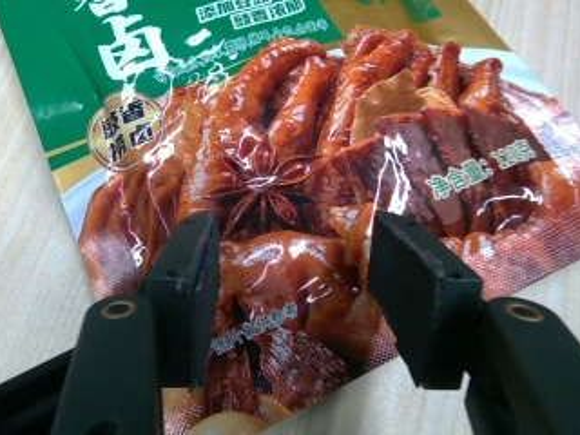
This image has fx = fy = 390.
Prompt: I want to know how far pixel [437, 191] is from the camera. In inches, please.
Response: 4.6 in

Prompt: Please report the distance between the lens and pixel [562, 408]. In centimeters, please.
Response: 4.9 cm

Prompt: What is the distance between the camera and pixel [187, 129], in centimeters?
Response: 11.5 cm

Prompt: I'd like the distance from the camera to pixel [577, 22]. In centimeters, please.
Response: 16.2 cm

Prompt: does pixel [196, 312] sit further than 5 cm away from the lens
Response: yes

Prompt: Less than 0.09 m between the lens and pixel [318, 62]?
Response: no

